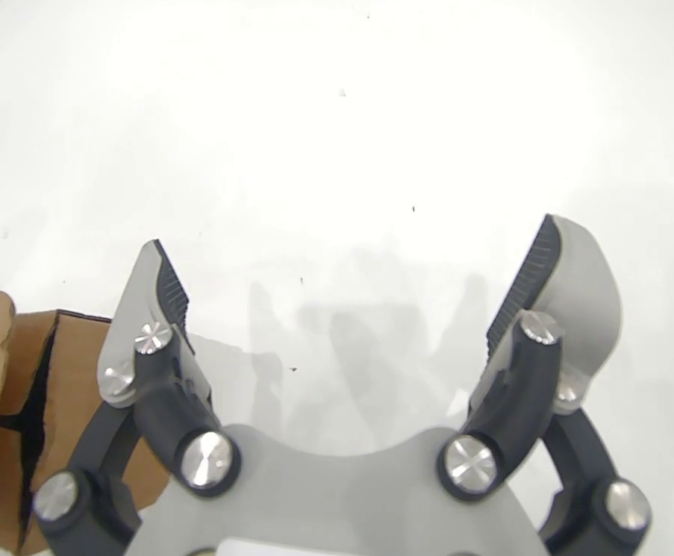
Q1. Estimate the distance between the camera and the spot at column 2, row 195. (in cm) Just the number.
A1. 27.7

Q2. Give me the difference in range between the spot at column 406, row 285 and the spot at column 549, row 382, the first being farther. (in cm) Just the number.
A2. 12.6

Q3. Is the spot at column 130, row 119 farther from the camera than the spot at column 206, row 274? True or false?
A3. True

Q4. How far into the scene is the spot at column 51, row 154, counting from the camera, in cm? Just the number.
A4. 28.0

